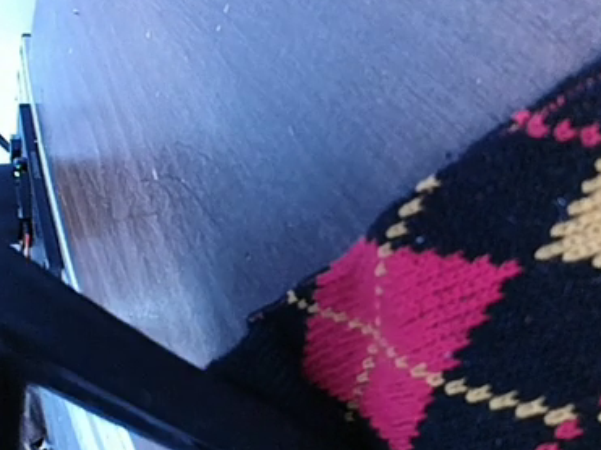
Input: How far from the camera would you say the surface at (x=378, y=88) is? Measure in mm. A rough figure will do. Digits only.
Output: 87
Input: Length of the straight line joining the surface at (x=117, y=52) and the surface at (x=378, y=88)? Measure in mm. A rough figure will do. Digits only.
Output: 156
Input: Please tell me the depth of the surface at (x=55, y=57) as seen from the camera. Measure in mm. A rough figure will do. Digits only.
Output: 332
Input: Say whether the surface at (x=302, y=347) is located less than 150 mm from the camera that shot this. Reply YES or NO.
Output: YES
Input: Give me the range from the camera to the surface at (x=117, y=52). Measure in mm. A rough figure will do. Digits only.
Output: 208
Input: Which of the surface at (x=600, y=411) or the surface at (x=65, y=97) is the shorter distance from the camera?
Output: surface at (x=600, y=411)
